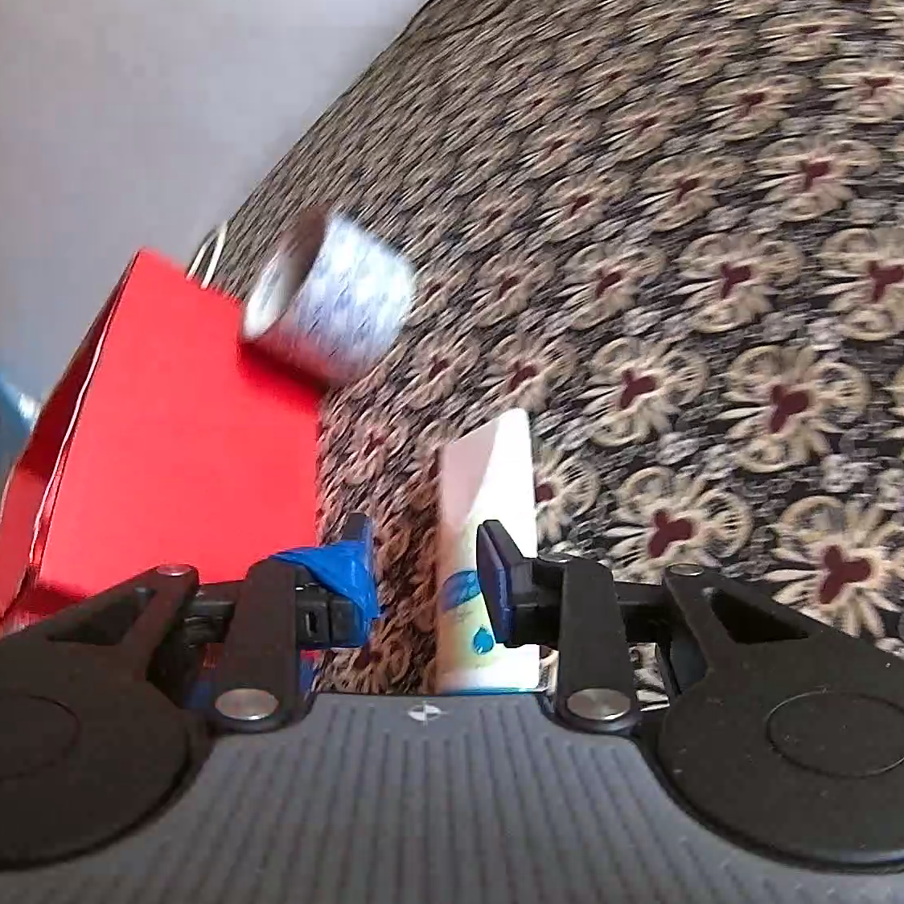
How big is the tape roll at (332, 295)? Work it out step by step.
Physical size ≈ 7.3 cm
Edges: (296, 366), (367, 232)
Apparent size = √((367 − 296)² + (366 − 232)²) = 152 px
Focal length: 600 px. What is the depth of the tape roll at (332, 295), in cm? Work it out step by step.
Distance = focal length × physical size / apparent size = 600 × 7.3 / 152 = 28.8 cm
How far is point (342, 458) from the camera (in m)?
0.285
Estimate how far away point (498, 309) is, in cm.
24.8
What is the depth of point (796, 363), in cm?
14.3
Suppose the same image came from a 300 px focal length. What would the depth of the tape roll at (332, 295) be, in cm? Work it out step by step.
Distance = focal length × physical size / apparent size = 300 × 7.3 / 152 = 14.4 cm
